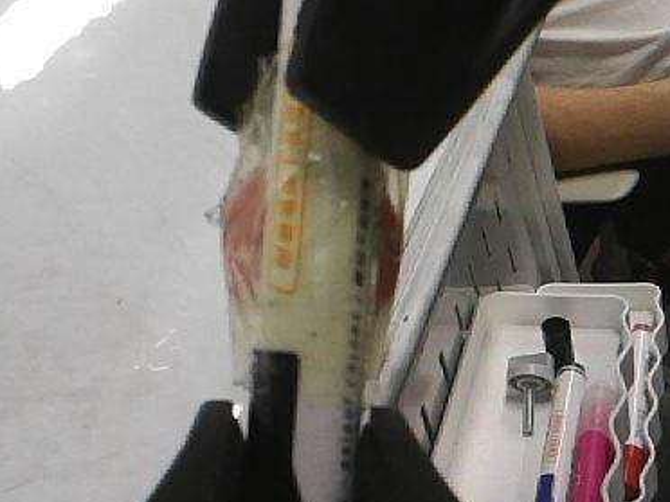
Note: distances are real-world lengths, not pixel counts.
* **the spot at pixel (x=332, y=161) → the spot at pixel (x=341, y=461) length:** 0.034 m
* **viewer distance to the spot at pixel (x=341, y=461):** 0.101 m
* **the spot at pixel (x=150, y=101) z distance from camera:** 0.313 m
* **the spot at pixel (x=389, y=233) range from camera:** 0.111 m
